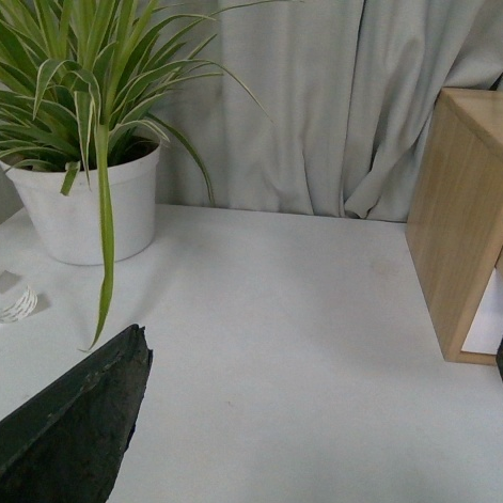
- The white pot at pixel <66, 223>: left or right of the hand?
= left
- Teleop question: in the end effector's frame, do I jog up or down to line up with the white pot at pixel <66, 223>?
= down
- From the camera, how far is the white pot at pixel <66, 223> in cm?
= 47.1
